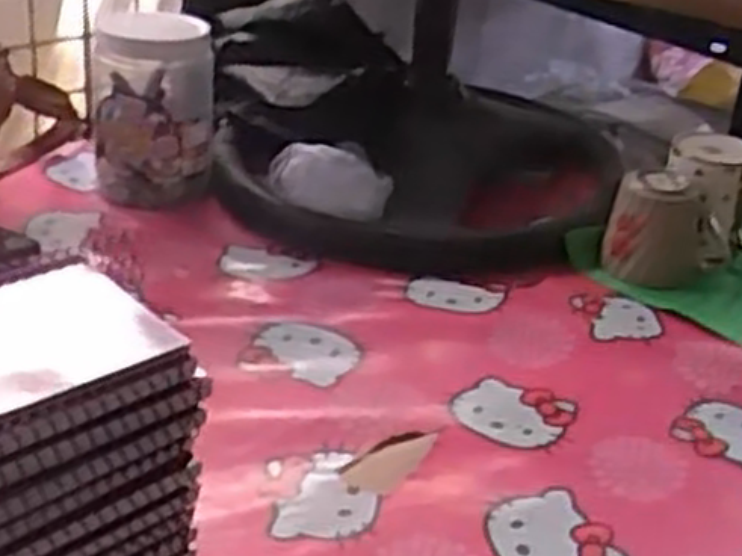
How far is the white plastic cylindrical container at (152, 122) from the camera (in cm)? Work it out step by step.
Edges: (152, 11), (152, 209)
True span: about 17.9 cm
Apparent span = 209 - 11 = 198 px
Focal length: about 1140 px
Depth = focal length * true span / apparent span = 1140 * 17.9 / 198 = 103.1 cm
